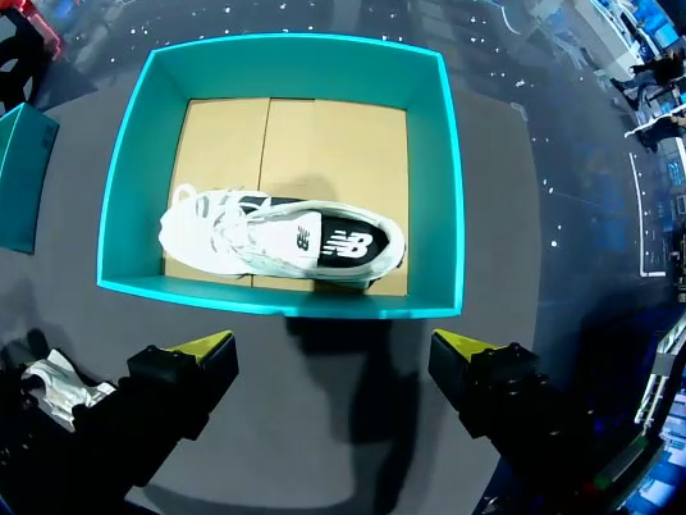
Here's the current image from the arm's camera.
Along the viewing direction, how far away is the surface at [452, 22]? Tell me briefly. From the lens, the surface at [452, 22] is about 409 mm away.
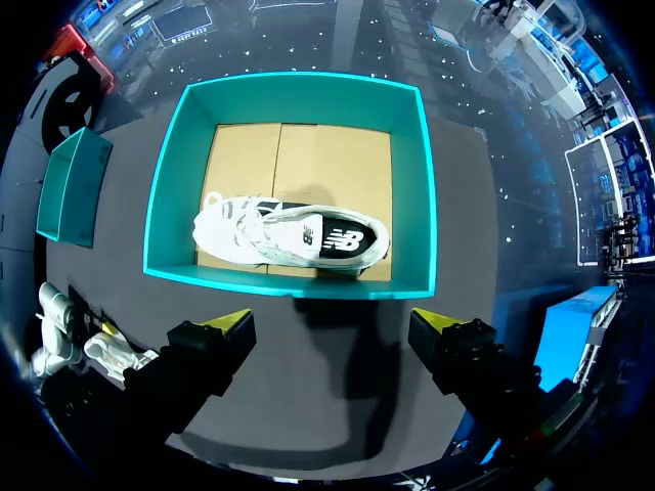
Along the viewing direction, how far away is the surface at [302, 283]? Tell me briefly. From the lens, the surface at [302, 283] is about 270 mm away.
